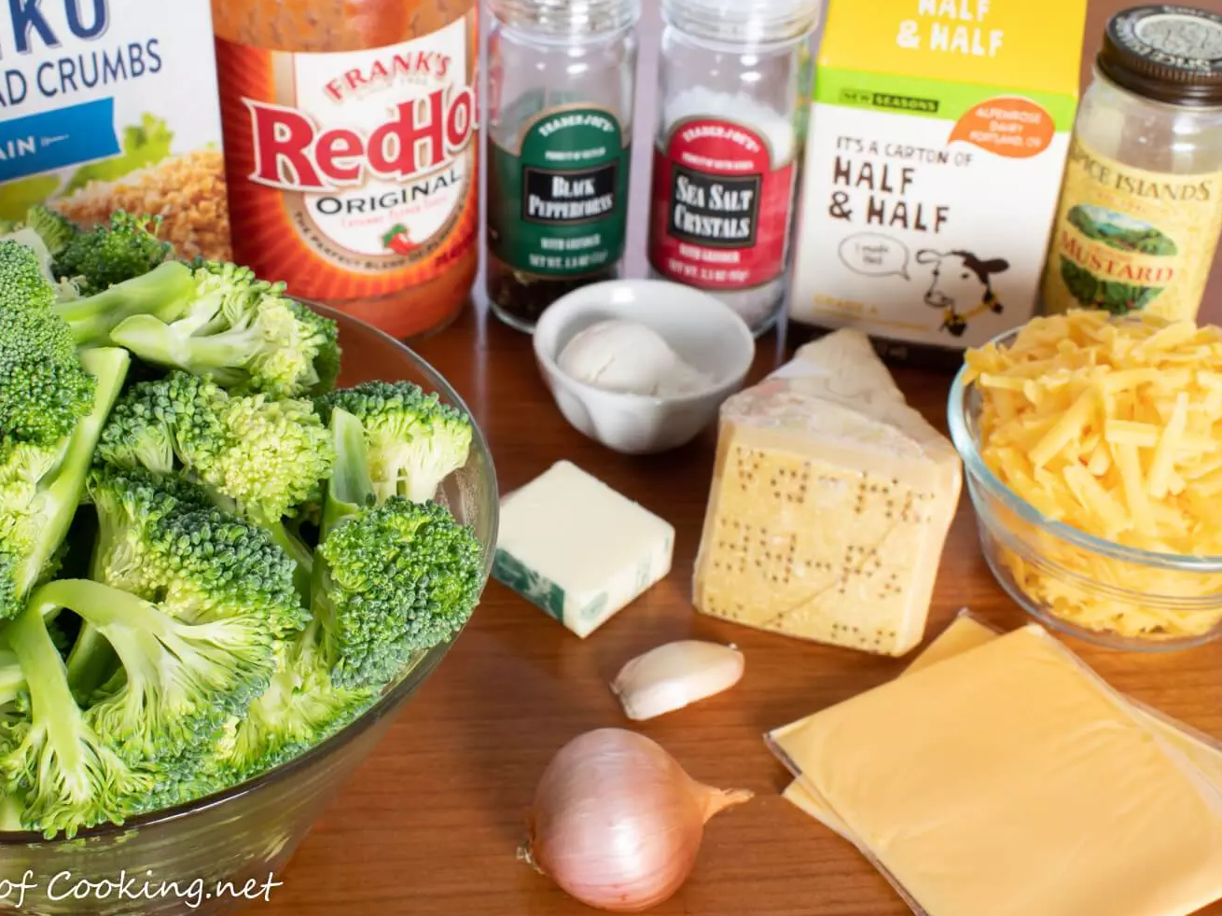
The pat of butter @ (x=578, y=548) has a width of 4 cm.
The width across the broccoli floret @ (x=130, y=712) works out to 7 cm.
Of the two, the broccoli floret @ (x=130, y=712) and the unpeeled garlic clove @ (x=675, y=677), the farther is the unpeeled garlic clove.
The physical width of the unpeeled garlic clove @ (x=675, y=677) comes out to 2 cm.
The small white bowl @ (x=679, y=329) is approximately 7 cm in width.
The object referred to as the unpeeled garlic clove @ (x=675, y=677) is roughly 4 cm long.
The small white bowl @ (x=679, y=329) is at a depth of 75 cm.
